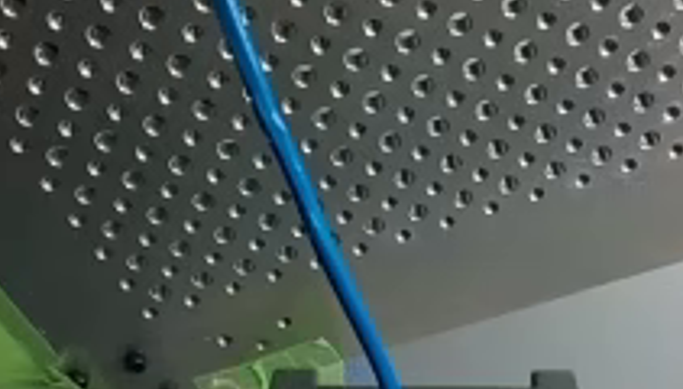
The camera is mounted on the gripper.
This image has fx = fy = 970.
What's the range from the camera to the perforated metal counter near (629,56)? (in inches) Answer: The depth is 14.7 in.
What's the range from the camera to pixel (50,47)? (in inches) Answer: The depth is 14.2 in.
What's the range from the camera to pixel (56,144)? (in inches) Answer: The depth is 15.1 in.
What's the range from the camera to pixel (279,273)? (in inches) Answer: The depth is 17.2 in.
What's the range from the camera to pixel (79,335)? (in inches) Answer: The depth is 17.8 in.
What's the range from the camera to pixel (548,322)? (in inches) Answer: The depth is 30.6 in.
